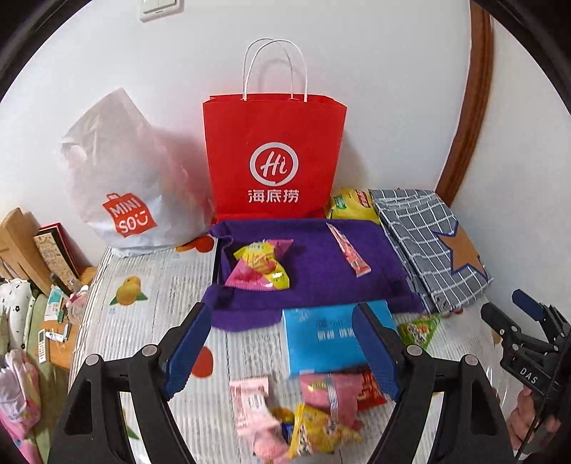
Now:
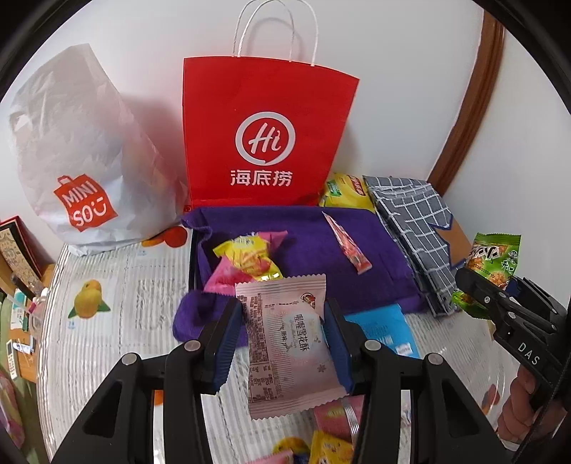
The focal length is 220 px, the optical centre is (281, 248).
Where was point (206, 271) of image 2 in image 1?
[227, 270]
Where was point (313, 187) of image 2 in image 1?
[318, 202]
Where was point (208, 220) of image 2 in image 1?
[231, 231]
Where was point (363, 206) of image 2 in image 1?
[367, 217]
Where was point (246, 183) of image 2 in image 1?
[261, 200]
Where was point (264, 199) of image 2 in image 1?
[278, 213]
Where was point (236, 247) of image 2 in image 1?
[250, 251]
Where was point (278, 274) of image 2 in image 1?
[283, 273]
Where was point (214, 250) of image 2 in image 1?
[234, 254]
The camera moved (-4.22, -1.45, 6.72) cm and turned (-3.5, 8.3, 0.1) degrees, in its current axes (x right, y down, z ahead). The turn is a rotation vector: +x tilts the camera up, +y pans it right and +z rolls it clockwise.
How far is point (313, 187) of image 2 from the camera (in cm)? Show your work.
Match in image 1: (318, 202)
Lens distortion: small
Without the rotation = (318, 202) rotated by (3.5, -8.3, -0.1) degrees = (286, 188)
Disparity in x = 286 - 313 = -27 px
Pixels from centre = 286 - 281 = 5 px
Depth = (focal length × move right - pixels from centre × move ahead) / disparity = (220 × (-4.22) - 5 × 6.72) / (-27) = (-928.4 - 33.6) / (-27) = -962 / (-27) = 35.6 cm
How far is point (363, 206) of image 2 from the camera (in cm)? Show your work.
Match in image 1: (367, 217)
Lens distortion: too large to triangulate
Estimated depth ≈ 42.7 cm
